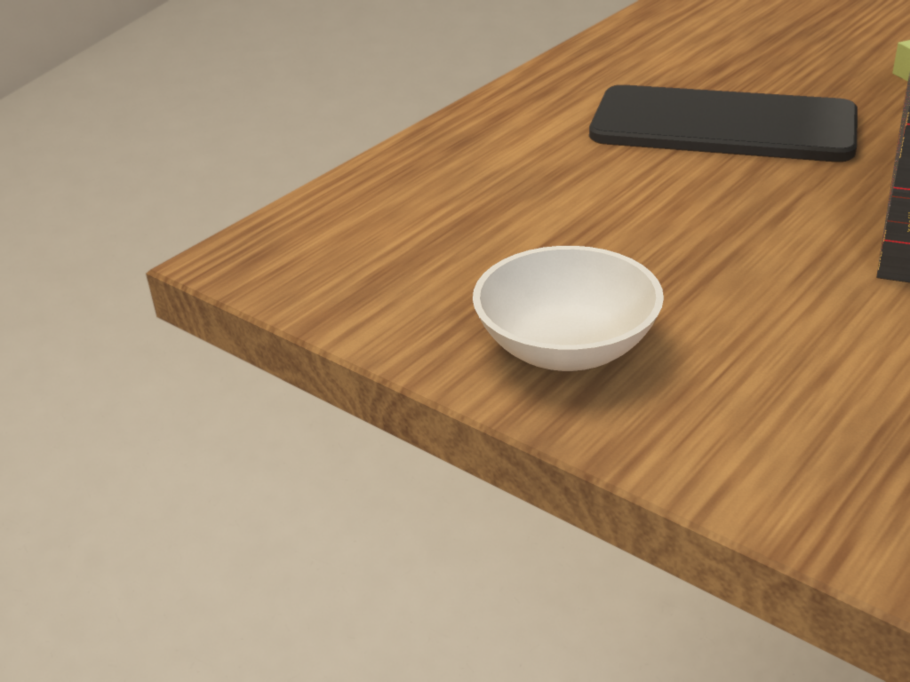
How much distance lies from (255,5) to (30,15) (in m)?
0.659

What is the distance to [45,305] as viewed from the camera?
1.941 metres

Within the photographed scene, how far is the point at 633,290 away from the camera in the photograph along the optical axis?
47.9 cm

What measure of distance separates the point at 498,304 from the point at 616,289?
0.171 feet

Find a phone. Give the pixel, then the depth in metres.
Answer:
[727,122], 0.629 metres

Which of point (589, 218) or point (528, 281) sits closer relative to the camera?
point (528, 281)

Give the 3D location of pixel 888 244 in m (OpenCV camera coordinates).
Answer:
(0.192, -0.043, 0.495)

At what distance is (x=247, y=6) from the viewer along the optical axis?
3.188 m

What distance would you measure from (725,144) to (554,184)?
3.89 inches

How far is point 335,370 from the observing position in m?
0.483

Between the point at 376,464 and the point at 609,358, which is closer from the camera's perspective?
the point at 609,358

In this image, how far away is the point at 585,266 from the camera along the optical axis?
49.3 centimetres

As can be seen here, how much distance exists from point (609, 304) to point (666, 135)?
0.174 metres

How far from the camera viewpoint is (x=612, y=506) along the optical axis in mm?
409

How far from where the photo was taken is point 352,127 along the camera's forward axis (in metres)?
2.478

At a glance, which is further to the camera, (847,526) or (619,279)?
(619,279)

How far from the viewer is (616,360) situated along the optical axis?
46.7cm

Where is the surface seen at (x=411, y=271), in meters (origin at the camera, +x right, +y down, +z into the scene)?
(-0.021, -0.033, 0.534)
